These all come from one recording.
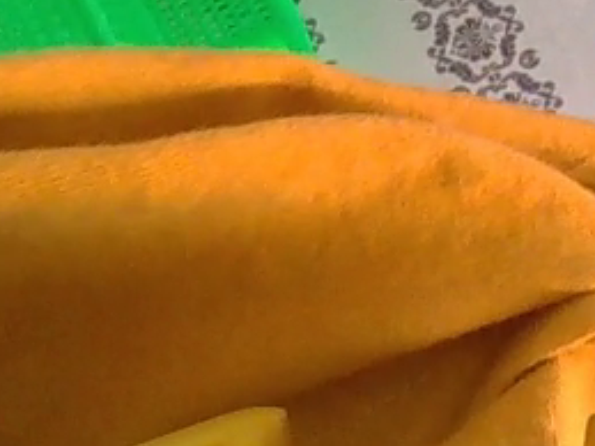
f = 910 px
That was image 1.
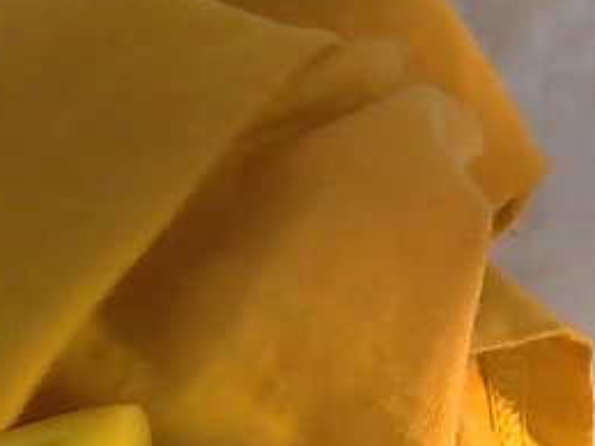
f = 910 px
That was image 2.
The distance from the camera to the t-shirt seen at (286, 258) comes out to 101mm.
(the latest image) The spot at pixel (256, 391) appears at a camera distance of 99mm.
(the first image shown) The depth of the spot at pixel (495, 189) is 98mm.
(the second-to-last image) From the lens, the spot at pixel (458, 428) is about 99mm away.
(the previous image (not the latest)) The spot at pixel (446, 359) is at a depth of 102mm.
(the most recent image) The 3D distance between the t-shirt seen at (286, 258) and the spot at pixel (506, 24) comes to 112mm.
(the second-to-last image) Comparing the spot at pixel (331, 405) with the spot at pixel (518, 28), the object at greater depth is the spot at pixel (518, 28).
